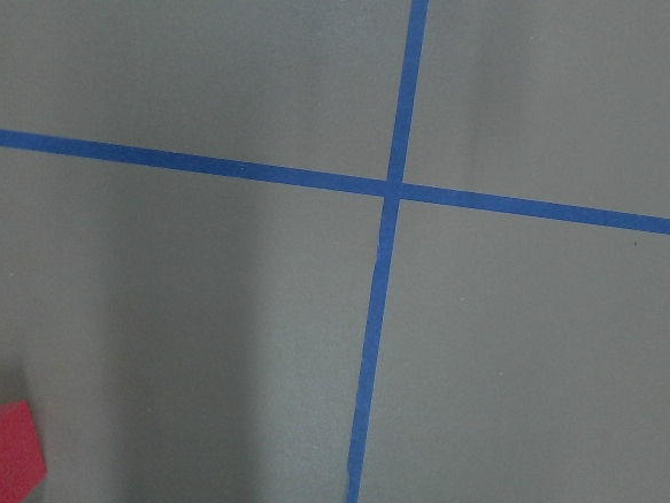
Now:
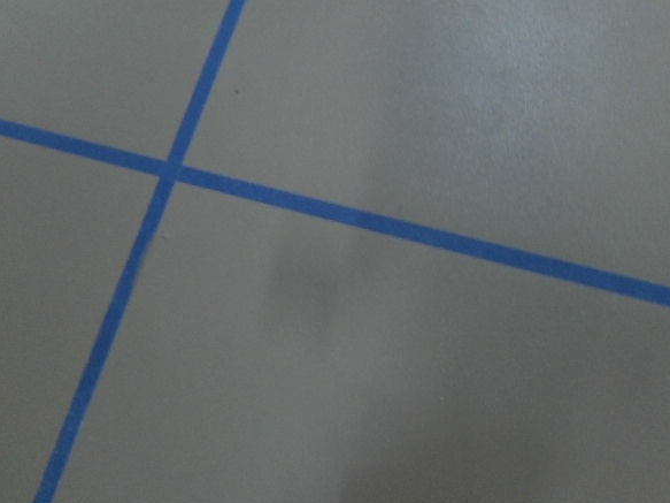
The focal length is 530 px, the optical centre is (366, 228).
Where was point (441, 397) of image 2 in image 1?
[13, 272]
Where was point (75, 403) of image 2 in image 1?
out of view
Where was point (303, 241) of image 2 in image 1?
out of view
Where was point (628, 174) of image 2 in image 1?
[148, 54]
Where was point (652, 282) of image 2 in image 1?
[176, 151]
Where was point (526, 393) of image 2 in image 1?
[83, 257]
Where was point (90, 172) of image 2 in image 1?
out of view
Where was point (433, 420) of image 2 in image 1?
[9, 291]
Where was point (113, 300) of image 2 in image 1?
out of view
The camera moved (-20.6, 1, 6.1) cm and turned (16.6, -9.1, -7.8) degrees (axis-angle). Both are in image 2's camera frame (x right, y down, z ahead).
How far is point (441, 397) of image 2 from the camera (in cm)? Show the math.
Same point in image 1: (13, 272)
Lens distortion: small
Corrected for the turn = (13, 272) rotated by (-16.6, 9.1, 7.8) degrees = (97, 381)
Disparity in x = 97 - 441 = -344 px
Pixels from centre = 97 - 366 = -269 px
Depth = (focal length * move right - pixels from centre * move ahead) / disparity = (530 * (-20.6) - (-269) * 6.1) / (-344) = (-10918 - (-1640.9)) / (-344) = -9277.1 / (-344) = 27.0 cm
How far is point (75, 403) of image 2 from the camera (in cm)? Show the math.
Same point in image 1: out of view, so can't triangulate
Estimated depth ~ 28.4 cm
